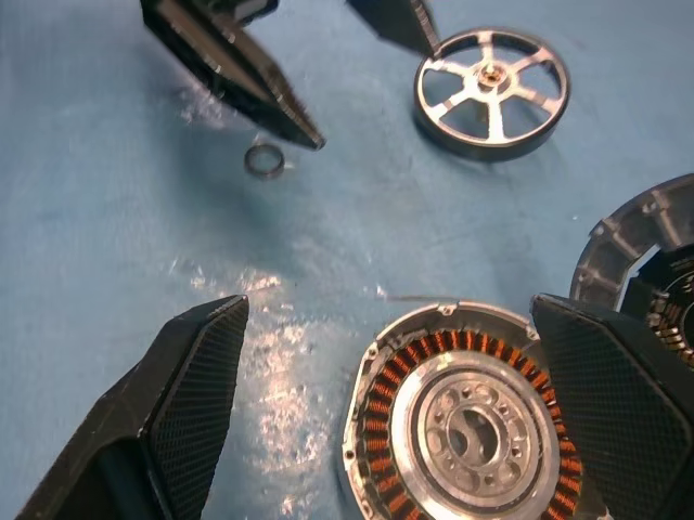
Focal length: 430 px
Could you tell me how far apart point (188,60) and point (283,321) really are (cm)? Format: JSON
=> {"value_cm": 11.3}
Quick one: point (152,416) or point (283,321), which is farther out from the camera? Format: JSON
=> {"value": "point (283,321)"}
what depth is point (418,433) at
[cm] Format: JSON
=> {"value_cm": 15.0}
